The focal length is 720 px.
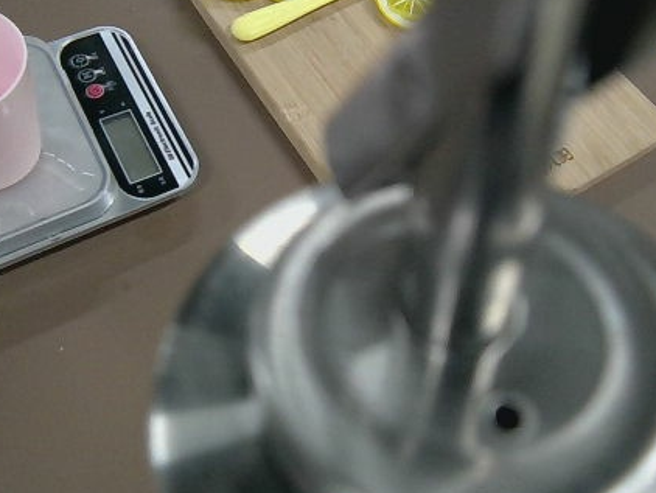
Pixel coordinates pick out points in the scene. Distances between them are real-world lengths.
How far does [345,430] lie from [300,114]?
0.389m

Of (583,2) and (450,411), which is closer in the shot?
(583,2)

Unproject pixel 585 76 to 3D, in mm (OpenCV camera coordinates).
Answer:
(28, -18, 76)

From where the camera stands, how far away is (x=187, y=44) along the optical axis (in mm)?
523

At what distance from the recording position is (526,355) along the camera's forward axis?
12.0 cm

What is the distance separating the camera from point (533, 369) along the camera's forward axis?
118 mm

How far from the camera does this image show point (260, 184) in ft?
1.556

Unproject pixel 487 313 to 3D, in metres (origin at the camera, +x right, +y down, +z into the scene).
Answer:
(0.025, 0.010, 0.113)

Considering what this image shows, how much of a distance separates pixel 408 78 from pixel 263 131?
0.406 metres

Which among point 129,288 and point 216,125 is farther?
point 216,125

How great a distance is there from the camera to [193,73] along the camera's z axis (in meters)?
0.511

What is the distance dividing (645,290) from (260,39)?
421mm

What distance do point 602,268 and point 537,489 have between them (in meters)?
0.044

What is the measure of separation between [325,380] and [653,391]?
0.054m

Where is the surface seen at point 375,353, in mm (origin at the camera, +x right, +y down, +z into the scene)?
(8, 18, 120)

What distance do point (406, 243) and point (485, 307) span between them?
0.019m

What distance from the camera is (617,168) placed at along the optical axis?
1.619 ft

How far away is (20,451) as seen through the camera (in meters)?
0.389

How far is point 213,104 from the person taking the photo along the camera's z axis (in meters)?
0.501

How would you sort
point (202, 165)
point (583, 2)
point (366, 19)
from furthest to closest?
1. point (366, 19)
2. point (202, 165)
3. point (583, 2)

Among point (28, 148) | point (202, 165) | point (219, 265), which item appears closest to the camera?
point (219, 265)

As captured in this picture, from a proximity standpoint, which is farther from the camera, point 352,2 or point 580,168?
point 352,2

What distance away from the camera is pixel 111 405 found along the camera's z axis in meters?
0.403
